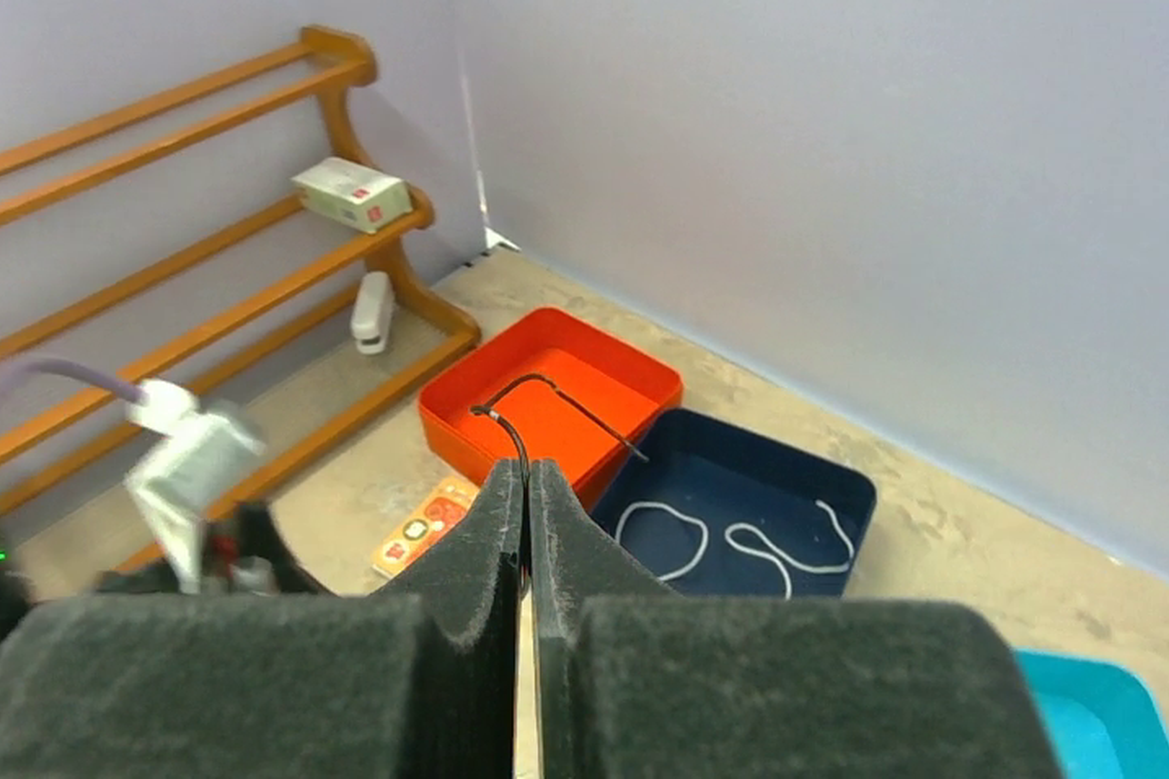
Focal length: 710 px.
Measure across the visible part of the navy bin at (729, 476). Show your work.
Actual span ≈ 19.6 cm
Edge pixels: (618, 475), (853, 563)
Span in the image = sqrt((853 - 618)^2 + (563 - 475)^2) = 251 px
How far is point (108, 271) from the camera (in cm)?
63.3
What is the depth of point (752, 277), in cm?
66.3
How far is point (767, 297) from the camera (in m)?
0.664
